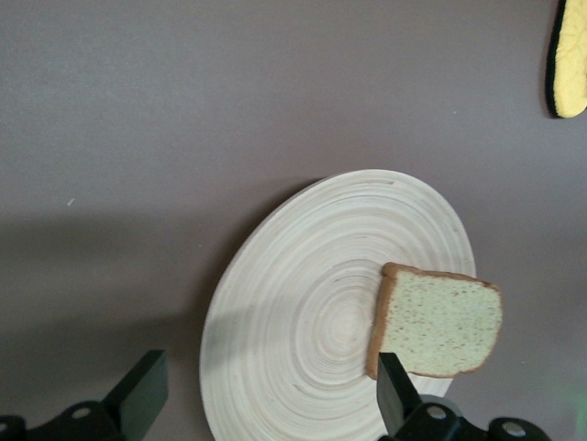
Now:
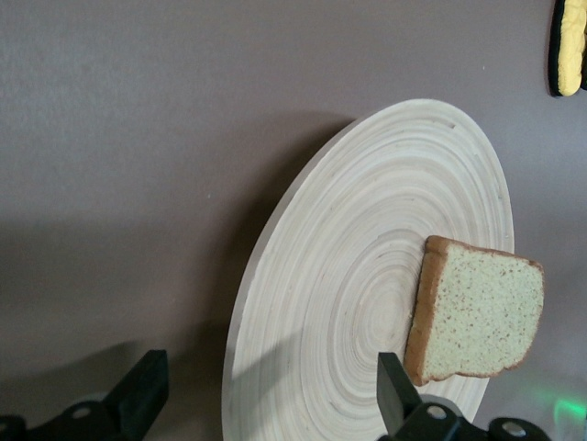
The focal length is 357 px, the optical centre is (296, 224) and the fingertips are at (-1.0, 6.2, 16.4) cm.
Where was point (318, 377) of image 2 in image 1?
[282, 367]
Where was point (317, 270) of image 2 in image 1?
[276, 294]
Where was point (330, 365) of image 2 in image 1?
[294, 359]
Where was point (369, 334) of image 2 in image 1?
[330, 338]
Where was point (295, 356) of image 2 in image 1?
[260, 351]
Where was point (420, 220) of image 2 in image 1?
[375, 251]
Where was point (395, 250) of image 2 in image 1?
[352, 275]
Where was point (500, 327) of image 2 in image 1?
[454, 338]
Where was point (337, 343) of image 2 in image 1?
[300, 343]
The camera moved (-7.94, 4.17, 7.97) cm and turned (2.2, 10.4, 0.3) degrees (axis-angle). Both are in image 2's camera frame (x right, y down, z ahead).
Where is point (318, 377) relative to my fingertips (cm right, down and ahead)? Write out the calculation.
Same point in image 1: (282, 367)
Lens distortion: small
Without the rotation = (282, 367) rotated by (-2.2, -10.4, -0.3) degrees = (216, 387)
Shift in x = 216 - 318 = -102 px
Pixels from centre = 216 - 296 = -80 px
Depth = (focal length · move right - pixels from centre · move ahead) / shift = (357 · (-7.94) - (-80) · 7.97) / (-102) = (-2834.58 - (-637.6)) / (-102) = -2196.98 / (-102) = 21.5 cm
Right of the camera = (x - centre x) · depth / focal length = (318 - 296) · 21.5 / 357 = 1.3 cm
Down from the camera = (y - centre y) · depth / focal length = (377 - 224) · 21.5 / 357 = 9.2 cm
From the fingertips = (right, down, depth) - fingertips = (1.3, 9.2, 21.5) - (-1.0, 6.2, 16.4) = (2.3, 3.0, 5.1) cm
Is that point where the fingertips would close? no
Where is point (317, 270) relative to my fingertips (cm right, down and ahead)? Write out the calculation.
Same point in image 1: (276, 294)
Lens distortion: small
Without the rotation = (276, 294) rotated by (-2.2, -10.4, -0.3) degrees = (210, 311)
Shift in x = 210 - 317 = -107 px
Pixels from centre = 210 - 296 = -86 px
Depth = (focal length · move right - pixels from centre · move ahead) / shift = (357 · (-7.94) - (-86) · 7.97) / (-107) = (-2834.58 - (-685.42)) / (-107) = -2149.16 / (-107) = 20.1 cm
Right of the camera = (x - centre x) · depth / focal length = (317 - 296) · 20.1 / 357 = 1.2 cm
Down from the camera = (y - centre y) · depth / focal length = (270 - 224) · 20.1 / 357 = 2.6 cm
From the fingertips = (right, down, depth) - fingertips = (1.2, 2.6, 20.1) - (-1.0, 6.2, 16.4) = (2.2, -3.6, 3.7) cm
Is that point where the fingertips would close? no
